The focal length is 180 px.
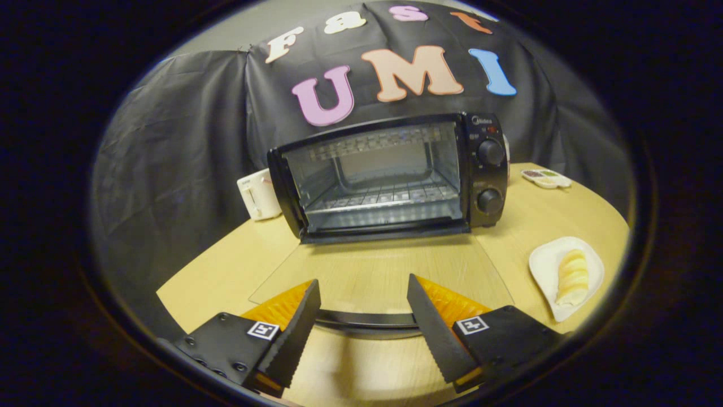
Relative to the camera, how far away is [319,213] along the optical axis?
29.4 centimetres

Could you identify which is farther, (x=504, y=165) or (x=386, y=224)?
(x=386, y=224)

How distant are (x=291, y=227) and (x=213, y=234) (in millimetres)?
668

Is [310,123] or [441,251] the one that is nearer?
[441,251]

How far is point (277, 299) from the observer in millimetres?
102

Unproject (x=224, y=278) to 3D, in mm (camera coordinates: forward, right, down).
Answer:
(265, -283, 155)

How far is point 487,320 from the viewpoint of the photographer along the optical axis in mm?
61

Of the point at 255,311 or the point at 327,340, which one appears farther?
the point at 327,340

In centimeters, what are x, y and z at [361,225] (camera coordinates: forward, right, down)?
(28.9, -0.8, 2.6)

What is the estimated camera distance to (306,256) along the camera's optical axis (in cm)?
30.8

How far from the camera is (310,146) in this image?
23.0cm

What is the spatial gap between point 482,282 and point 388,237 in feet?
0.507

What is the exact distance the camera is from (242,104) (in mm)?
685

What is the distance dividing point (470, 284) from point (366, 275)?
0.135m

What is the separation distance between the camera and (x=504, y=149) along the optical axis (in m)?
0.182

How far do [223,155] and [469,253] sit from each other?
1.009m

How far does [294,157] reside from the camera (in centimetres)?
25.7
